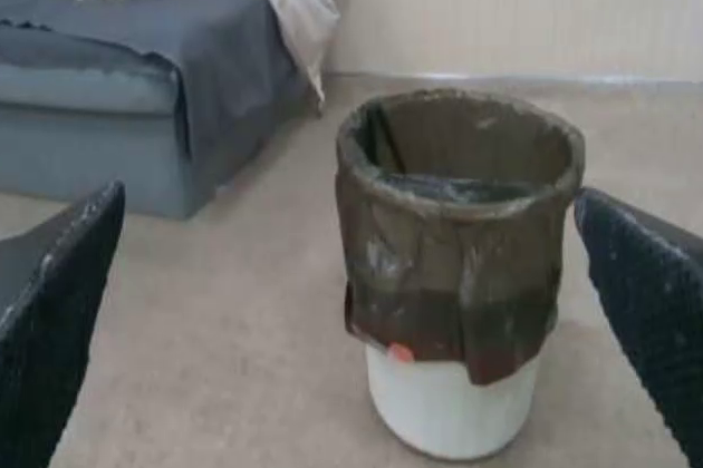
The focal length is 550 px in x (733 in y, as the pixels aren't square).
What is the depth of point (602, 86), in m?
1.390
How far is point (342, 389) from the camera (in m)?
0.683
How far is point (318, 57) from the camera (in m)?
1.343
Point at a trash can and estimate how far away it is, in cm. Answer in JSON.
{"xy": [455, 265], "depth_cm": 49.7}
